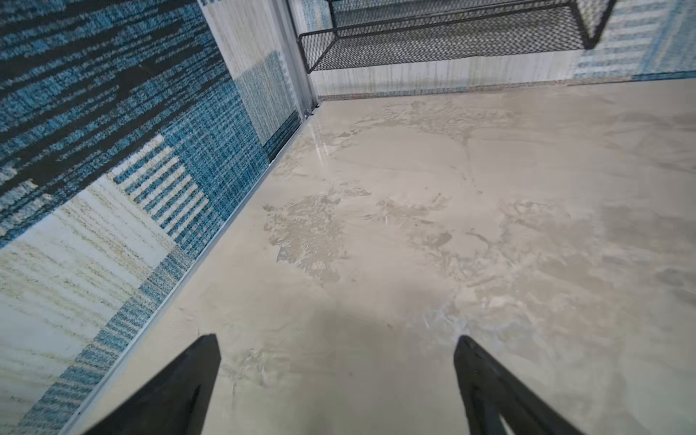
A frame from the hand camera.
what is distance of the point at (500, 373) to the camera Around 7.1 centimetres.
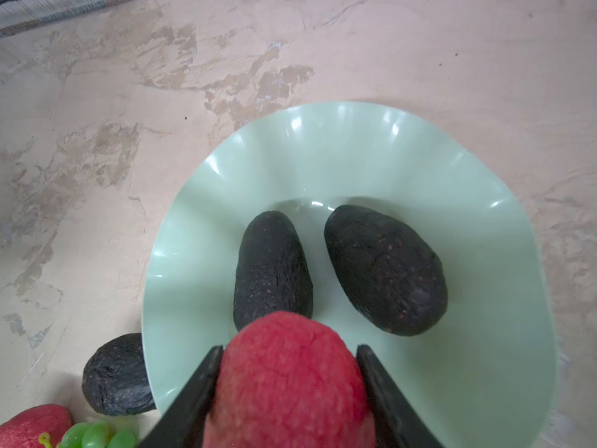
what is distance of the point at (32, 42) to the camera Around 42.3 centimetres.
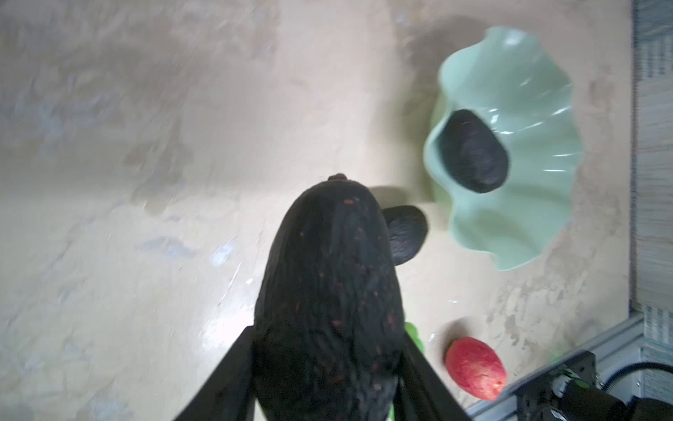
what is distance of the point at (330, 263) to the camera Around 7.5 centimetres.
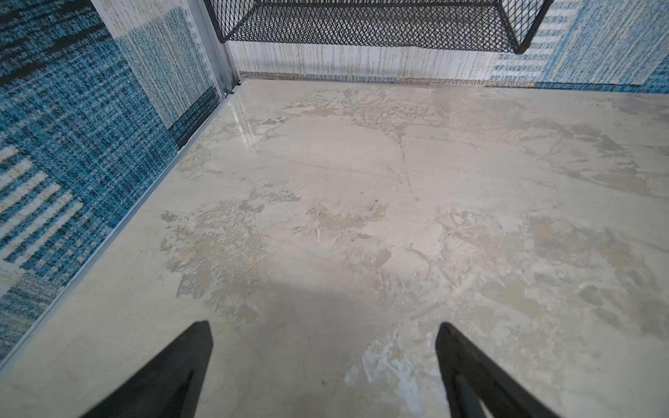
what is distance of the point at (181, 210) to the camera Around 23.4 centimetres.
